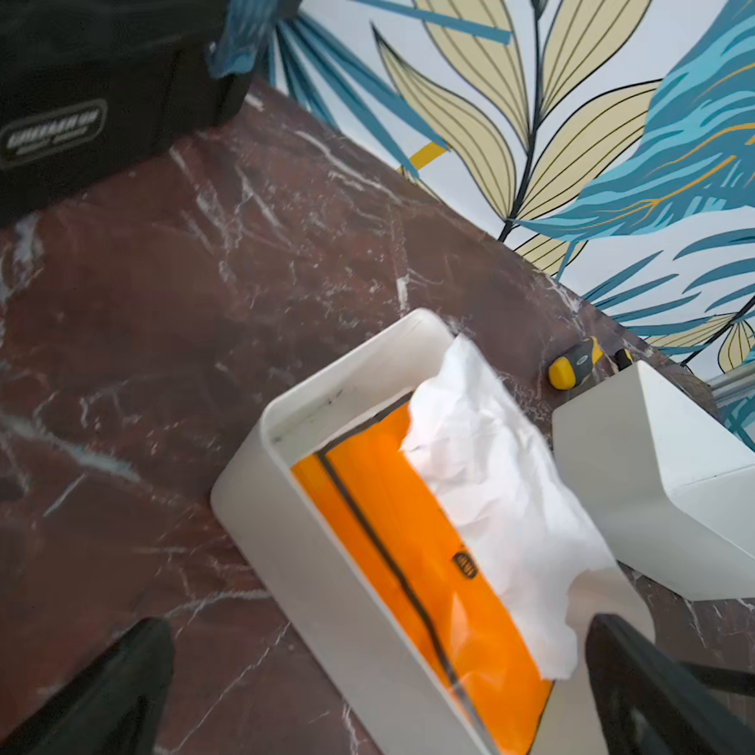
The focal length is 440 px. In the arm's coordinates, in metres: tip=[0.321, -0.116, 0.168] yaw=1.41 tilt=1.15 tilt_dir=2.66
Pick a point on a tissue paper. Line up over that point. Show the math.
Tissue paper: pixel (499, 486)
Where the gripper would land: (193, 663)
Offset right in the picture ≈ 0.102 m
Offset up in the picture ≈ 0.068 m
Picture right, in the arm's axes = (cos(yaw), sin(yaw)) = (cos(1.41), sin(1.41)) = (0.160, 0.987)
Picture up, in the arm's axes = (-sin(yaw), cos(yaw)) = (-0.987, 0.160)
Move = offset right × picture right + offset up × picture up = 0.102 × (0.160, 0.987) + 0.068 × (-0.987, 0.160) = (-0.051, 0.112) m
Goal = tip + move = (0.321, -0.116) + (-0.051, 0.112) = (0.270, -0.004) m
Distance to move = √((-0.051)² + 0.112²) = 0.123 m
Lined up already (within 0.02 m)? 0.123 ≥ 0.02, so no
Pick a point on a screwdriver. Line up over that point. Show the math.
Screwdriver: pixel (571, 364)
Where the gripper would land: (193, 663)
Offset right in the picture ≈ 0.324 m
Offset up in the picture ≈ 0.262 m
Picture right, in the arm's axes = (cos(yaw), sin(yaw)) = (cos(1.41), sin(1.41)) = (0.160, 0.987)
Picture up, in the arm's axes = (-sin(yaw), cos(yaw)) = (-0.987, 0.160)
Move = offset right × picture right + offset up × picture up = 0.324 × (0.160, 0.987) + 0.262 × (-0.987, 0.160) = (-0.207, 0.362) m
Goal = tip + move = (0.321, -0.116) + (-0.207, 0.362) = (0.114, 0.246) m
Distance to move = √((-0.207)² + 0.362²) = 0.417 m
Lined up already (within 0.02 m)? 0.417 ≥ 0.02, so no
